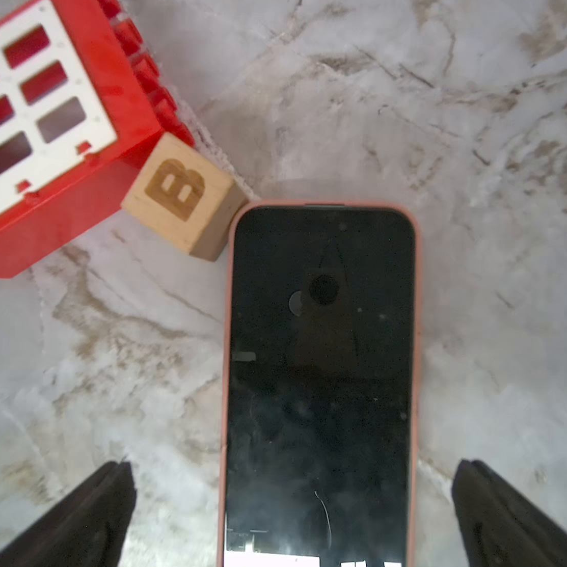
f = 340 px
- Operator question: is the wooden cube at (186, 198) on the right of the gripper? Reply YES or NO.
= NO
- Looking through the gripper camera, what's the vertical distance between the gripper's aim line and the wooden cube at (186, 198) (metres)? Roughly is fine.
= up 0.06
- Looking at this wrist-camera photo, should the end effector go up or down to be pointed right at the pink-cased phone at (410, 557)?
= down
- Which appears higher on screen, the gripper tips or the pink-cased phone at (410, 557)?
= the gripper tips
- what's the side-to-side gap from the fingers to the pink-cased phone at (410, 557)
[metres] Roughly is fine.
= right 0.04
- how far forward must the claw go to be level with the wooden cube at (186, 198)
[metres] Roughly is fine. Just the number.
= 0.05
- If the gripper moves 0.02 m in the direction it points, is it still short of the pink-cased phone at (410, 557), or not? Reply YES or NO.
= NO
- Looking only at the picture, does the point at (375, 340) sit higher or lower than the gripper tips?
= higher
